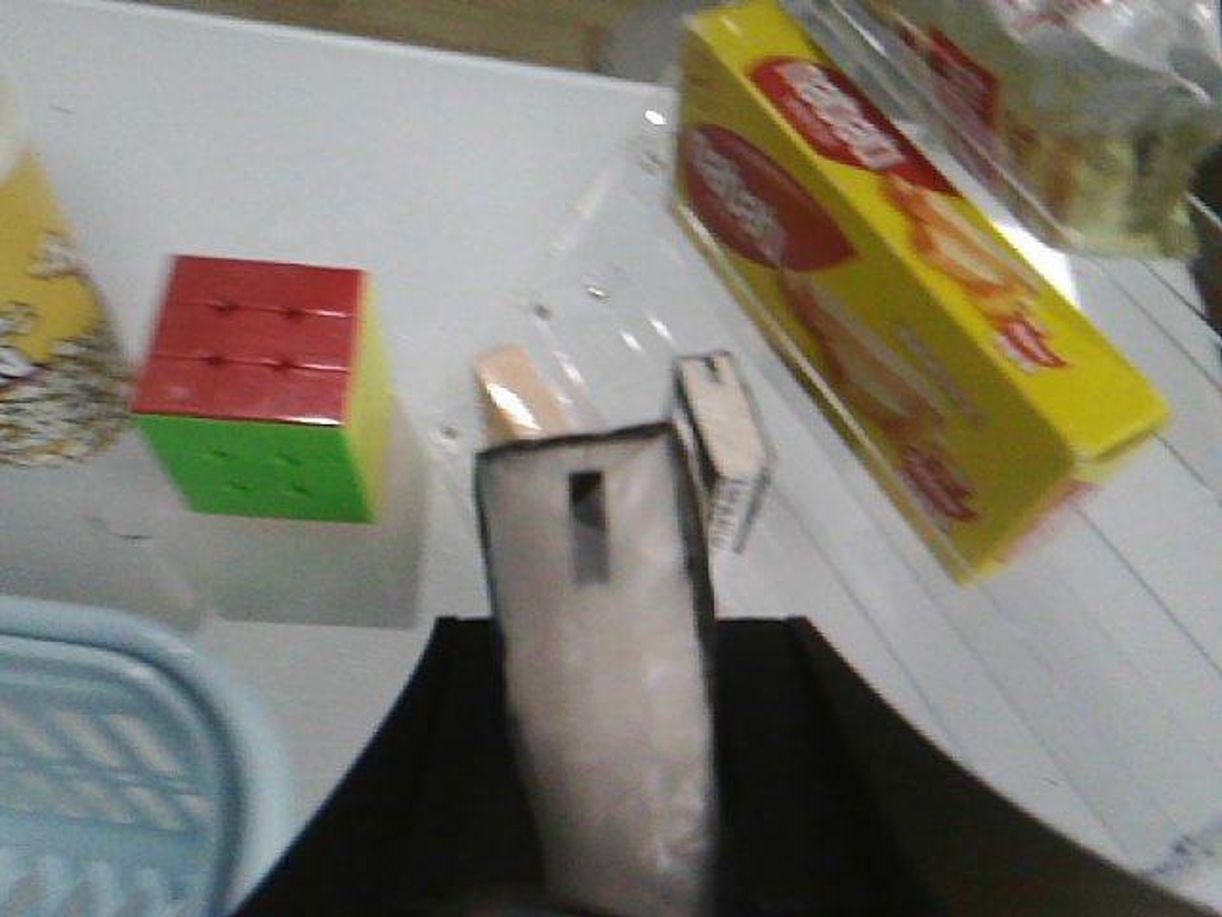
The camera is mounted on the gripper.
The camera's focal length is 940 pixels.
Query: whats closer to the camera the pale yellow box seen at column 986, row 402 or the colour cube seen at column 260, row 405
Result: pale yellow box
